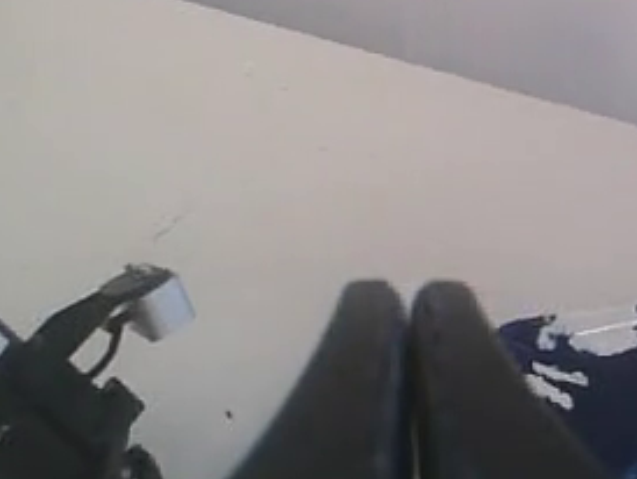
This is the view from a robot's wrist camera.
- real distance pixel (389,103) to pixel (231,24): 196 mm
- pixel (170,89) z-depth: 916 mm
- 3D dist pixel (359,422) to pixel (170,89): 844 mm
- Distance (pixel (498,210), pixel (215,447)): 254 mm
